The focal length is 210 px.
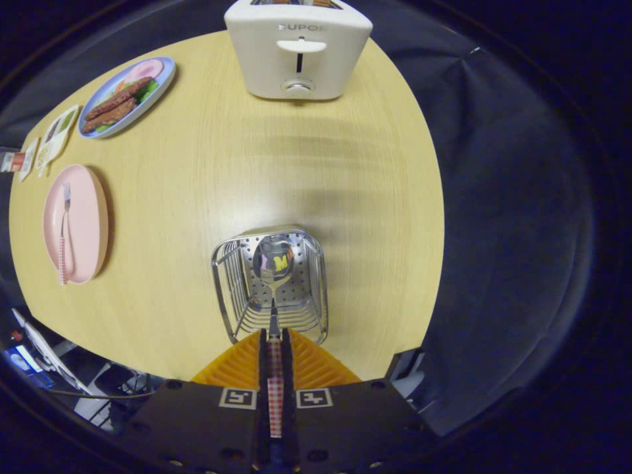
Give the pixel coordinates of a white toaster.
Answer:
(299, 49)

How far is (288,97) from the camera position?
7.99 inches

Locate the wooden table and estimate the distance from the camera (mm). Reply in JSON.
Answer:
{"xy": [249, 164], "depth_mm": 227}

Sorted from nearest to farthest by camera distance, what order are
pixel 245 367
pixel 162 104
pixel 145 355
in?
pixel 245 367 → pixel 162 104 → pixel 145 355

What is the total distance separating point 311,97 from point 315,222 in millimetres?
181

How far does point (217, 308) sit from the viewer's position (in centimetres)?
23.8

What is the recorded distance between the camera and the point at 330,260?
0.840ft

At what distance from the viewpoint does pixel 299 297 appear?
0.24m

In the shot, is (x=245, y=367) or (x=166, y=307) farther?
(x=166, y=307)

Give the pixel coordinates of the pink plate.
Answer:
(85, 197)

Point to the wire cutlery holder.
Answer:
[233, 289]

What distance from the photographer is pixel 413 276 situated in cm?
28.1

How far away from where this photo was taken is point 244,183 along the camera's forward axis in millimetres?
229

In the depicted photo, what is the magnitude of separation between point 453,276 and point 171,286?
2.431ft

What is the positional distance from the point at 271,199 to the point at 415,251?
0.21 m

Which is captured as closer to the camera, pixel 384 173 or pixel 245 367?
pixel 245 367

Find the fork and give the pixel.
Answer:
(64, 230)

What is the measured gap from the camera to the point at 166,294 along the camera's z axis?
0.22 metres

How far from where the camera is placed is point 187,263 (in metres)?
0.23

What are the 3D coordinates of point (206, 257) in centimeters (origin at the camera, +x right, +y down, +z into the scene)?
(-13.0, 2.8, 22.9)

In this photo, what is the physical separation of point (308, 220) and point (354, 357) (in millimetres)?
254

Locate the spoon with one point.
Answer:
[274,263]

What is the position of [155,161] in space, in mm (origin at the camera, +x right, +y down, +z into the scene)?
(-204, -118, 202)
